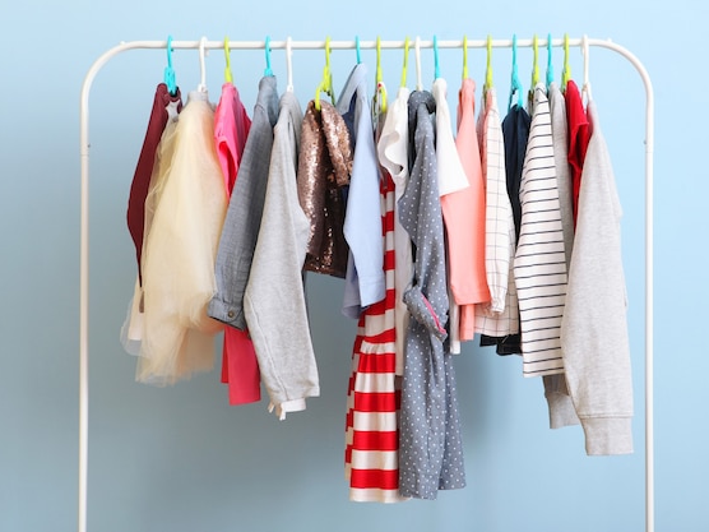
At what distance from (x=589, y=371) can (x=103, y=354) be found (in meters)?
1.44

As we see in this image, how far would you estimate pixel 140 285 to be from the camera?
1891mm

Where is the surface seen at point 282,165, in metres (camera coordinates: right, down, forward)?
(-0.15, -0.21, 1.77)

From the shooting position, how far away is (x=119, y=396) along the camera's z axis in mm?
2517

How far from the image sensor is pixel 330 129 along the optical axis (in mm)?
1845

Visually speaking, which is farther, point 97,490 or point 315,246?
point 97,490

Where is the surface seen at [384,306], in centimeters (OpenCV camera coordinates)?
(7, 9, 191)

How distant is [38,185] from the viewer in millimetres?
2518

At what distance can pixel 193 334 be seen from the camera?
1930 mm

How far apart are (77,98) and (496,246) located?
1388 millimetres

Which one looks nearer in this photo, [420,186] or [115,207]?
[420,186]

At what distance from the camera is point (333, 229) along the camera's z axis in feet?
6.32

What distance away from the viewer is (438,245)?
69.8 inches

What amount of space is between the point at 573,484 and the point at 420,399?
960 millimetres

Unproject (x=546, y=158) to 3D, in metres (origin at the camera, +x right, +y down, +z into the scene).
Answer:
(0.41, -0.23, 1.82)

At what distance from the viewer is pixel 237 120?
1.93 m

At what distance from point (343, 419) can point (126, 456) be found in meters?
0.64

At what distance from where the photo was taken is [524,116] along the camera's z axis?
193cm

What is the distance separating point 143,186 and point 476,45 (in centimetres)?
81

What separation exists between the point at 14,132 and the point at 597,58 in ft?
5.67

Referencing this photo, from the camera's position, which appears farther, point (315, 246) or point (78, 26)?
point (78, 26)
